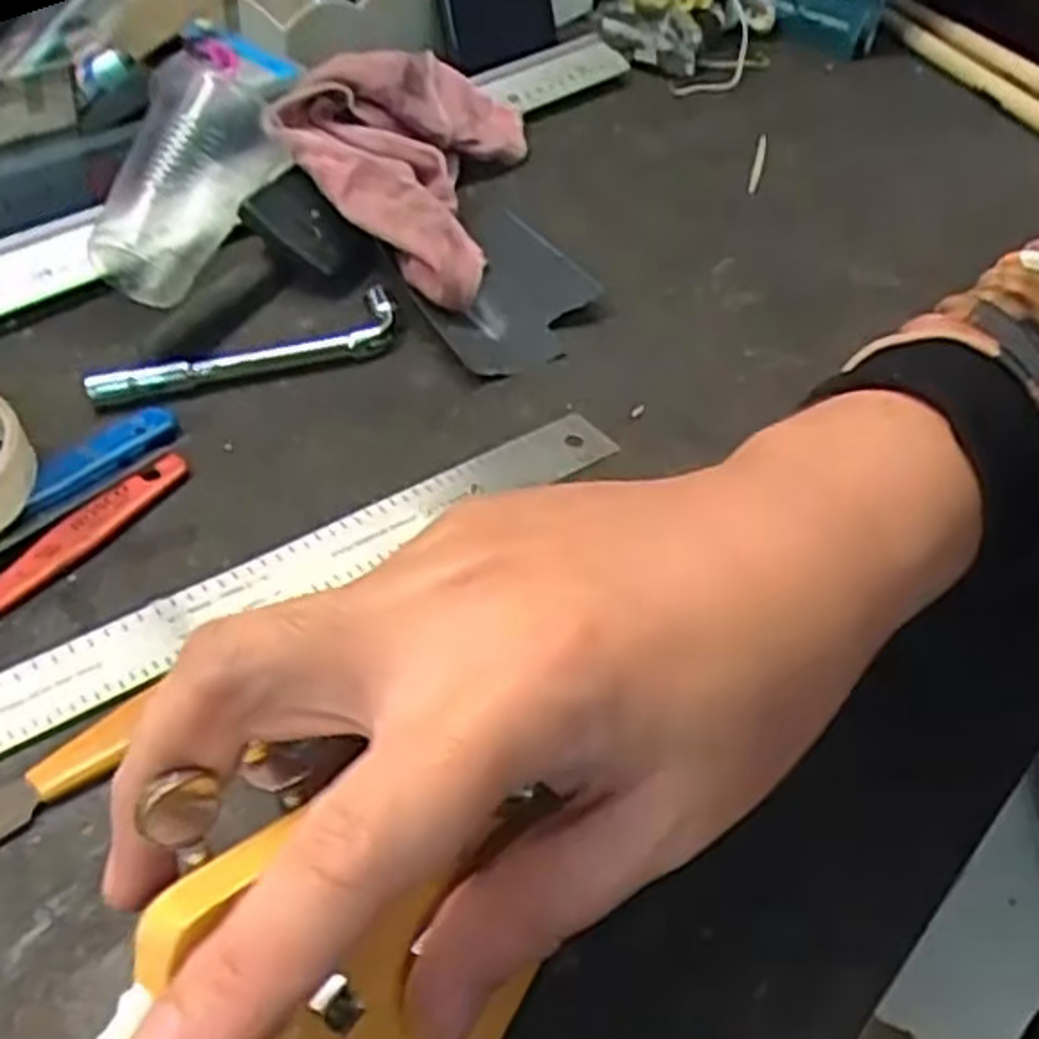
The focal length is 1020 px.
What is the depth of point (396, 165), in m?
0.476
